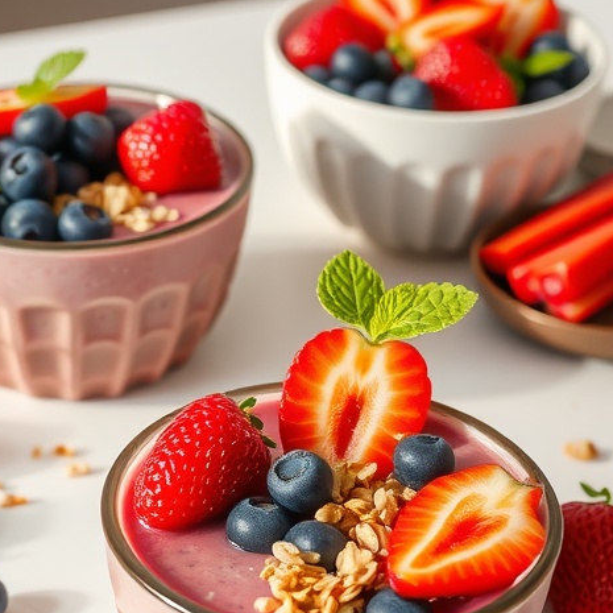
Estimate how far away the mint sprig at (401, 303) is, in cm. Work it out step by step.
Opposite edges: (318, 276), (462, 319)
Real size ≈ 3.6 cm
Size in the image = √((462 − 318)² + (319 − 276)²) = 150 px
Focal length ≈ 3150 px
Depth = focal length × real size / size in the image = 3150 × 3.6 / 150 = 75.6 cm
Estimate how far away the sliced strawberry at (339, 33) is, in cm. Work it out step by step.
Opposite edges: (283, 52), (376, 27)
Real size ≈ 2.9 cm
Size in the image = √((376 − 283)² + (52 − 27)²) = 96 px
Depth = focal length × real size / size in the image = 3150 × 2.9 / 96 = 95.2 cm
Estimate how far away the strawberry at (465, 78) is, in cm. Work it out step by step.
Opposite edges: (414, 74), (507, 74)
Real size ≈ 2.7 cm
Size in the image = 507 − 414 = 93 px
Depth = focal length × real size / size in the image = 3150 × 2.7 / 93 = 91.5 cm
